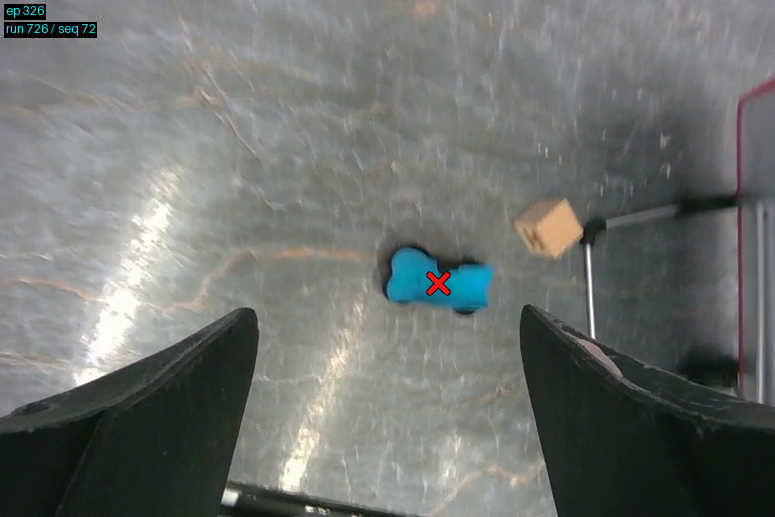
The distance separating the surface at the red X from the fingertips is 6.3 in.
